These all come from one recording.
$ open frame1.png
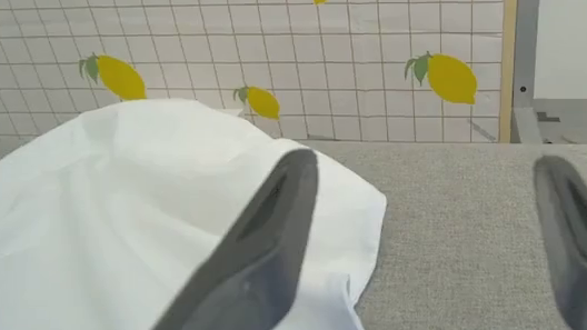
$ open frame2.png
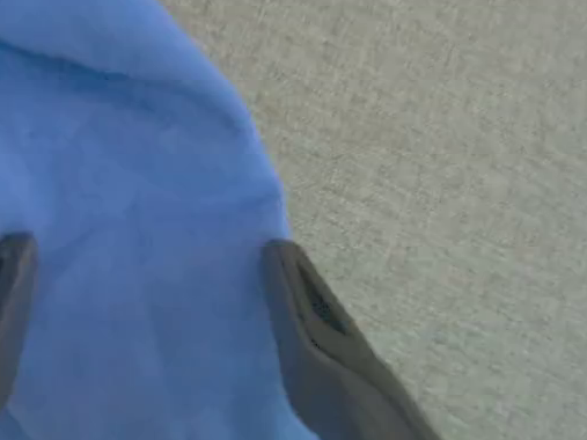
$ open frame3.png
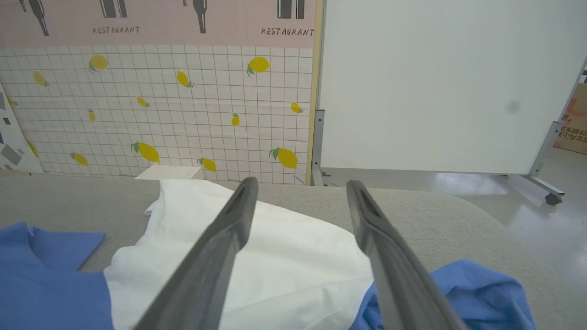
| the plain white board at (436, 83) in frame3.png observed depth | 929 mm |
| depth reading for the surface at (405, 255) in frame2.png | 146 mm |
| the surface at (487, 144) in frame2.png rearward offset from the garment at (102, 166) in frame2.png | 44 mm |
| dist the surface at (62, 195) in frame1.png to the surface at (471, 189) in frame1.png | 250 mm |
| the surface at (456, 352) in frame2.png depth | 151 mm |
